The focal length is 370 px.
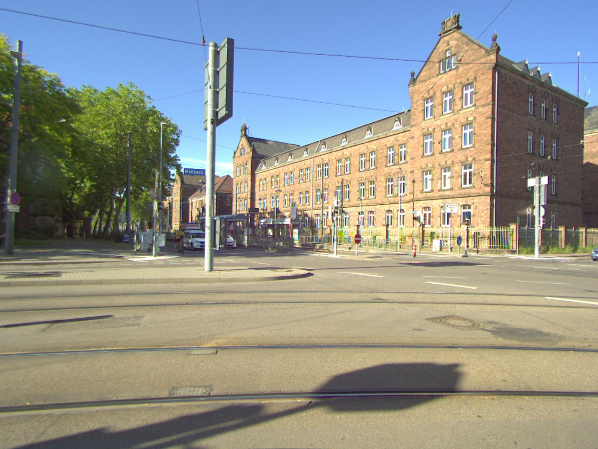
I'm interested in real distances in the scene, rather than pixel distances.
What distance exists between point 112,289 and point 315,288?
462cm

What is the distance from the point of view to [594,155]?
56687mm

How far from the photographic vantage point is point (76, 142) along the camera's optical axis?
95.6ft

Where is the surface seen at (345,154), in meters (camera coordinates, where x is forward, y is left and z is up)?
(53.94, -6.80, 9.81)

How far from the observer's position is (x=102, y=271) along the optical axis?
31.9 feet

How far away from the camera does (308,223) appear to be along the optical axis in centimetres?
5544

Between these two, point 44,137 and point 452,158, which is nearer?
point 44,137

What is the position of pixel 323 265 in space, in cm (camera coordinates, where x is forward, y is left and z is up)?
(1390, -90, -149)

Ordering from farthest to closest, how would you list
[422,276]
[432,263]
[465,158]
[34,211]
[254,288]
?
[34,211] → [465,158] → [432,263] → [422,276] → [254,288]

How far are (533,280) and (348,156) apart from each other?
1909 inches

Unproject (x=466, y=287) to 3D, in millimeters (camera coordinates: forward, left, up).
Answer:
(9572, -4296, -1564)

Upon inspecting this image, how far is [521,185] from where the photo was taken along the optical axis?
38.4m

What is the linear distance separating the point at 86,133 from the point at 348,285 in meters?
34.1

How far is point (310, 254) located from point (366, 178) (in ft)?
101

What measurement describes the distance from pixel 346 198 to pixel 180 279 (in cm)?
4510

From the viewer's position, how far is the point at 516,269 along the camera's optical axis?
14.8 metres

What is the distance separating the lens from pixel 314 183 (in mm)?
59886

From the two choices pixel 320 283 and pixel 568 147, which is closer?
pixel 320 283

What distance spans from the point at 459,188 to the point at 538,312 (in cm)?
3295

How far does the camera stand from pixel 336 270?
40.9ft

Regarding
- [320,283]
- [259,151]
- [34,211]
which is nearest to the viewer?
[320,283]

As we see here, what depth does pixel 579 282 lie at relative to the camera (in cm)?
1121

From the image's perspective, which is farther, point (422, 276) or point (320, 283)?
point (422, 276)
